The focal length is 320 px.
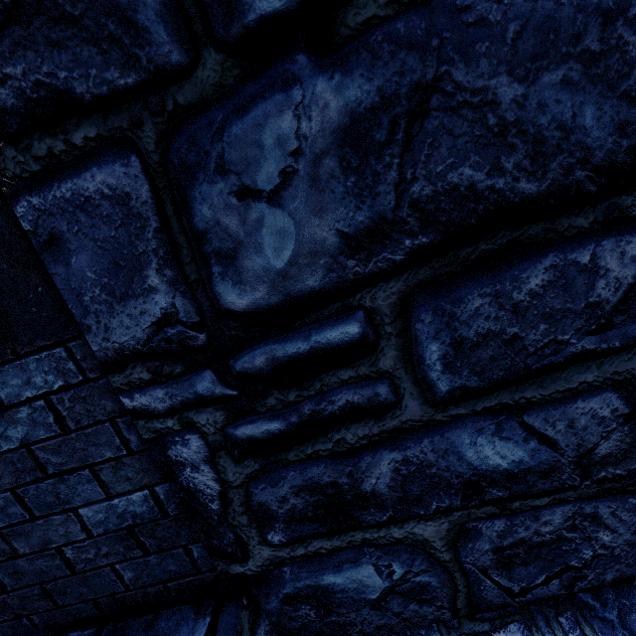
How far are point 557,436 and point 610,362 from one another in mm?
289

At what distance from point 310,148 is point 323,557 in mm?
1411

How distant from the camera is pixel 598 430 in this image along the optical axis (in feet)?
3.44

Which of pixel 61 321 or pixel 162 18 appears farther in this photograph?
pixel 61 321

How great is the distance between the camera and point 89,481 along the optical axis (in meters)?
1.17

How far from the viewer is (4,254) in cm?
95

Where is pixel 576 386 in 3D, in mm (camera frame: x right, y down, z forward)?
(818, 215, 1005)

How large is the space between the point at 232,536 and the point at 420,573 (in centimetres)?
74

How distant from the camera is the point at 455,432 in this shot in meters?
1.06

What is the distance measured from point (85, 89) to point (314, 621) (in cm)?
198

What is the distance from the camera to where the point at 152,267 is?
3.01 feet

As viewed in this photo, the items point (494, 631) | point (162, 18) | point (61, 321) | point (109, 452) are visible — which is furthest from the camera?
point (494, 631)

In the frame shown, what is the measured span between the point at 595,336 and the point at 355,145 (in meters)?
0.91

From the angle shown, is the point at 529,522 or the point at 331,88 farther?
the point at 529,522

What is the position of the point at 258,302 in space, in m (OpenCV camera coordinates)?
(-0.18, -0.05, 0.94)

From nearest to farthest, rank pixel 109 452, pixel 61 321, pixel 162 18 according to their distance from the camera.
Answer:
pixel 162 18 → pixel 61 321 → pixel 109 452

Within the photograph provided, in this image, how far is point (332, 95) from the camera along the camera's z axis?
31.3 inches

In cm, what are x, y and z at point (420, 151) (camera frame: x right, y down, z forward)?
(27, -43, 83)

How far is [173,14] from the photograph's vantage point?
29.7 inches

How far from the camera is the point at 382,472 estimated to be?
3.62ft

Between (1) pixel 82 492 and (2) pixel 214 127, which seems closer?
(2) pixel 214 127

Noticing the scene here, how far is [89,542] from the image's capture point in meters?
1.25

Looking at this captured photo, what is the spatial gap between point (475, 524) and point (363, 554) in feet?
1.41
